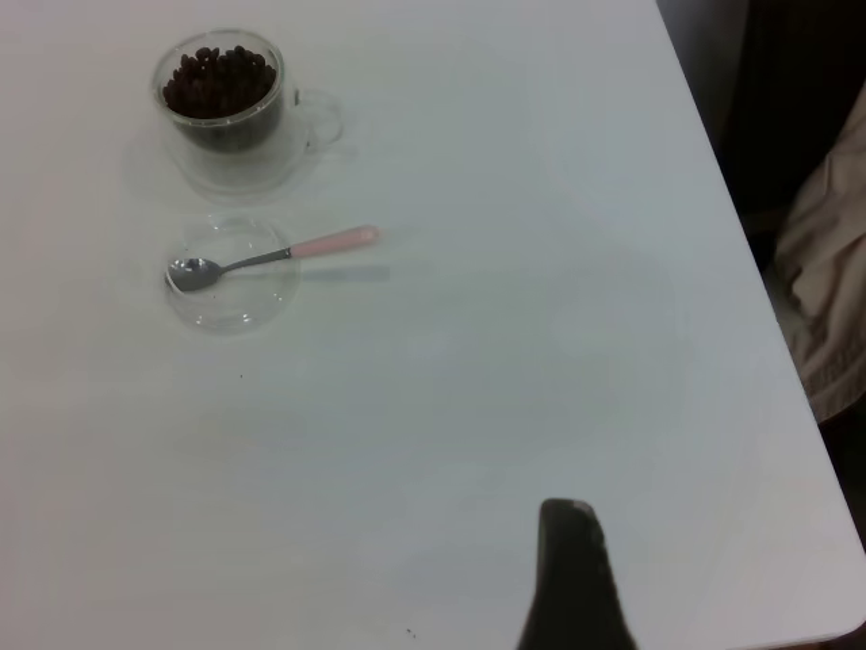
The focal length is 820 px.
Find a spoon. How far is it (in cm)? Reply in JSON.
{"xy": [191, 274], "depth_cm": 55.3}
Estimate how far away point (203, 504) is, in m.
0.478
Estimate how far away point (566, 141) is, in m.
0.598
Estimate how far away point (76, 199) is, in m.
0.591
